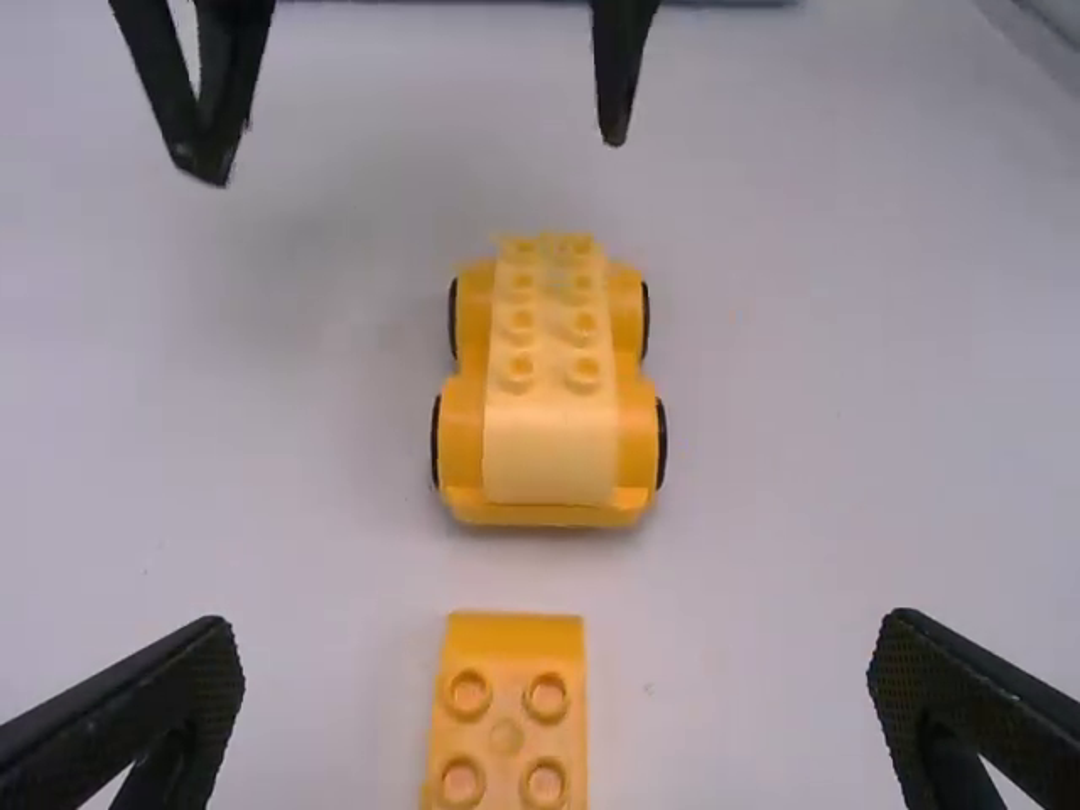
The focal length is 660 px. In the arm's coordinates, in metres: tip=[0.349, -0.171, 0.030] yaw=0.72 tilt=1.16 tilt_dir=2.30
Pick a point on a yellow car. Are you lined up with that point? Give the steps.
Yellow car: at (550, 397)
Going straight down, the gripper lands at: (563, 736)
Offset right in the picture ~ -0.002 m
Offset up in the picture ~ 0.069 m
Picture right, in the arm's axes = (cos(yaw), sin(yaw)) = (cos(0.72), sin(0.72)) = (0.752, 0.659)
Picture up, in the arm's axes = (-sin(yaw), cos(yaw)) = (-0.659, 0.752)
Move = offset right * picture right + offset up * picture up = -0.002 * (0.752, 0.659) + 0.069 * (-0.659, 0.752) = (-0.047, 0.051) m
Goal = tip + move = (0.349, -0.171) + (-0.047, 0.051) = (0.302, -0.120) m
Distance to move = sqrt((-0.047)**2 + 0.051**2) = 0.069 m
Lined up (within 0.02 m)? 0.069 >= 0.02, so no
